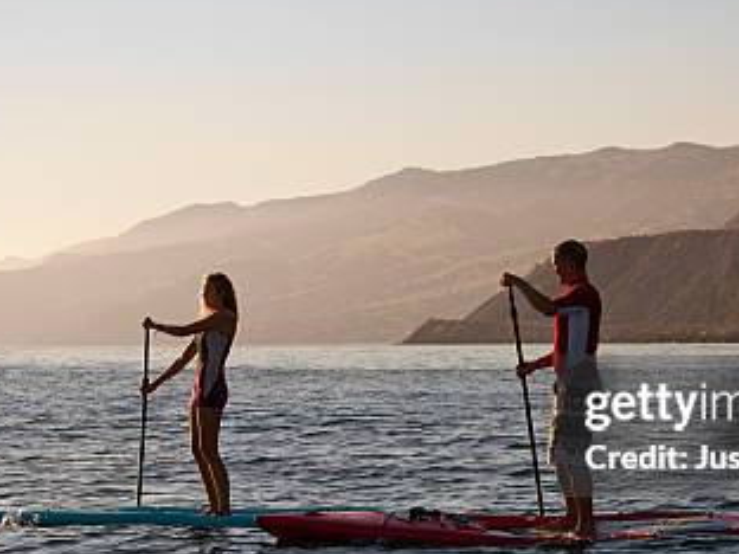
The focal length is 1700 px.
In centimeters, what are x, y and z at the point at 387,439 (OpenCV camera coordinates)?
(50, 451, 4735)

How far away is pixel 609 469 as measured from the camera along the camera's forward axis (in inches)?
1487

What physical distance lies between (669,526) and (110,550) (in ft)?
23.9

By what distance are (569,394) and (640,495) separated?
406 inches

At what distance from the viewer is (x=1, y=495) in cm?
3010

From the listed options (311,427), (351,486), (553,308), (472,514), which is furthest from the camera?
(311,427)

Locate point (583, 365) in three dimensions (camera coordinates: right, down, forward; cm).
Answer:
(253, 105, 1998)

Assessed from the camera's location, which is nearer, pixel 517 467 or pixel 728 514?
pixel 728 514

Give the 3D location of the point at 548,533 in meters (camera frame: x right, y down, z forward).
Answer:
(2.27, 3.26, 21.52)

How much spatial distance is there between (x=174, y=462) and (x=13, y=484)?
6.28m

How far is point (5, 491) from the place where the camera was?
102 ft

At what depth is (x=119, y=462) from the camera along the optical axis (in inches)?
1522

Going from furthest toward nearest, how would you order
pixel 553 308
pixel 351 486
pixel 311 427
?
pixel 311 427 → pixel 351 486 → pixel 553 308

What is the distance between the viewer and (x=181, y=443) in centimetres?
4642

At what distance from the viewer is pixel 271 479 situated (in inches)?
1325

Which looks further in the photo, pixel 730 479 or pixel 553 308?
pixel 730 479

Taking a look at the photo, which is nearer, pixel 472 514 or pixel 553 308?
pixel 553 308

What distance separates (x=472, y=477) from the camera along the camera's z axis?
3335 cm

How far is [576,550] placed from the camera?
827 inches

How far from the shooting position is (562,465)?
2037 cm

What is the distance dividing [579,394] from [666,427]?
134 feet

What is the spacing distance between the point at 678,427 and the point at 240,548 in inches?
1629

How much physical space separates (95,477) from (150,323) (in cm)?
1482
